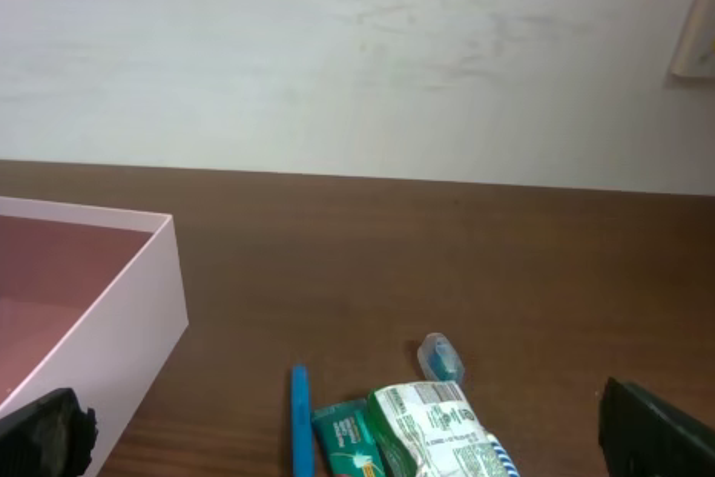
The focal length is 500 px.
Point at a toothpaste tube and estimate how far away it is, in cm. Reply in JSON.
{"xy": [345, 439], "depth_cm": 27.2}
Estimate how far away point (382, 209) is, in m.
0.550
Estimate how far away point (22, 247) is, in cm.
35.0
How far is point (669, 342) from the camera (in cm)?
36.7
